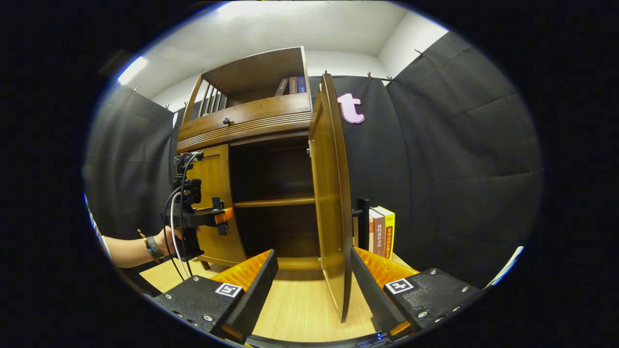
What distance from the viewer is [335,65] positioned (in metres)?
1.041

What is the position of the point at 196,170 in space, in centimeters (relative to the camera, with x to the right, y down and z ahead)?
(-41.3, -2.9, 44.6)

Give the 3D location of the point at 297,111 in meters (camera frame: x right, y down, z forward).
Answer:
(-0.041, -0.232, 0.439)

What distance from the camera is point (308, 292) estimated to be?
0.409 metres

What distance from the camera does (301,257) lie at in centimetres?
55.9

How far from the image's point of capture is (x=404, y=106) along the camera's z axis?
91.7 centimetres

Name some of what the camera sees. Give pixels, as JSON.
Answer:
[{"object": "wood floor", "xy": [300, 309]}]

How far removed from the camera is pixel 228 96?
81.2 cm

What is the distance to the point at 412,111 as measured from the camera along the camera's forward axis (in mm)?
866

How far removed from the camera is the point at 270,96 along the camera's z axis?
2.684ft

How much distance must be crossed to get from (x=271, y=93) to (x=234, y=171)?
655mm

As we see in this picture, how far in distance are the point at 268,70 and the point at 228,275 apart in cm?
93.5

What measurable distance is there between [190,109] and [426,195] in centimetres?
147.8

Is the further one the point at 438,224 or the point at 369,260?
the point at 438,224

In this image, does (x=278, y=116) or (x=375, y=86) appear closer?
(x=278, y=116)

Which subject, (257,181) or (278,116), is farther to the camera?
(257,181)

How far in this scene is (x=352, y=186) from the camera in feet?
3.128

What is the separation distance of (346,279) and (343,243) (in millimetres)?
65
